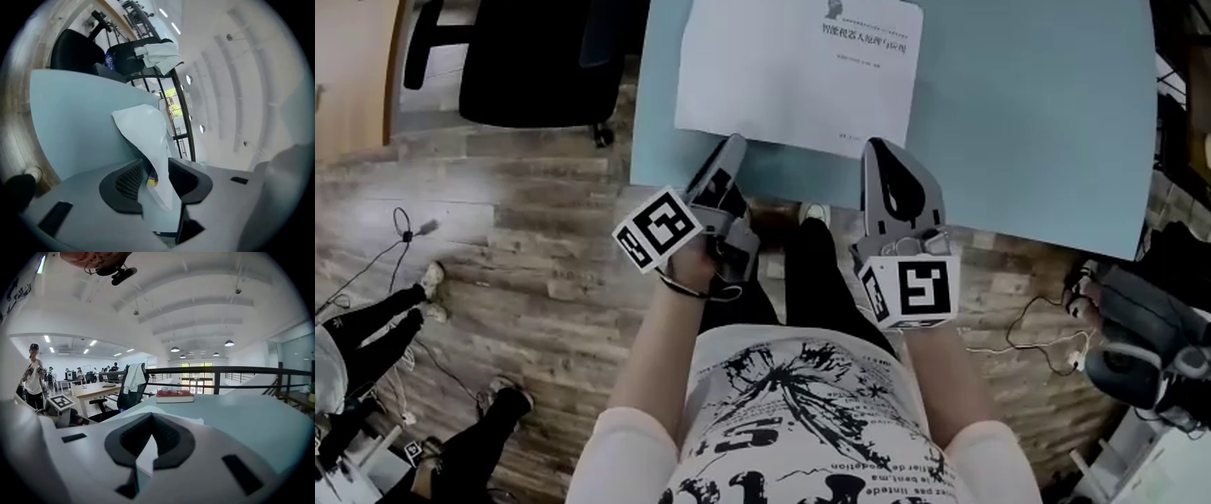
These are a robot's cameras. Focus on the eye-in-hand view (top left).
Is point x=219, y=153 more distant from the camera than 30 feet?

no

What's the depth of point x=203, y=150 in this frame?

Looks like 13.8 feet.

Tell me the distance from the camera to point x=216, y=87.

It's roughly 10.4 feet from the lens.

